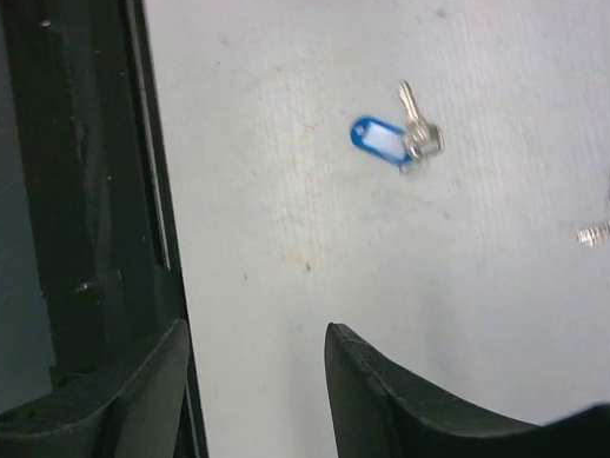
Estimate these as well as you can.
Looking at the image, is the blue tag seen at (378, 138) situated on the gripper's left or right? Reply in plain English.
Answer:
To bring the tool in line with the blue tag seen at (378, 138), nudge it right.
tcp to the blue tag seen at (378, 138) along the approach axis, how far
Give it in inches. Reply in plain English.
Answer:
Looking down the gripper's axis, the fingertips are behind the blue tag seen at (378, 138) by 7.6in.
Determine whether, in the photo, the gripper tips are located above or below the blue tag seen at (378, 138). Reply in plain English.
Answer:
The gripper tips appear below the blue tag seen at (378, 138) in the photo.
